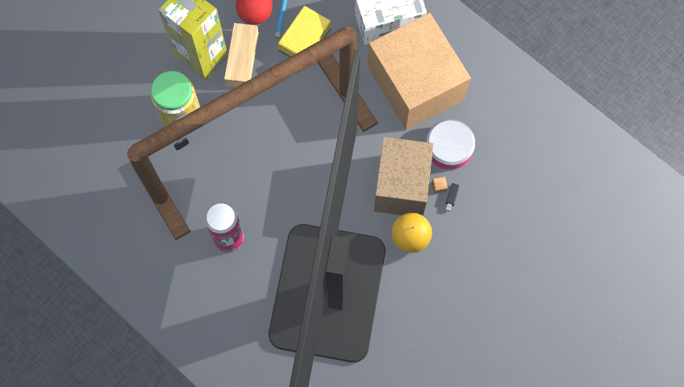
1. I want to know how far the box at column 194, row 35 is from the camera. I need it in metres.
1.74 m.
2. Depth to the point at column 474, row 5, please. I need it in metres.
2.89 m.
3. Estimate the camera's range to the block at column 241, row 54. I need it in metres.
1.89 m.
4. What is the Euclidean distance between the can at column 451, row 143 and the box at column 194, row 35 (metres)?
0.48 m.
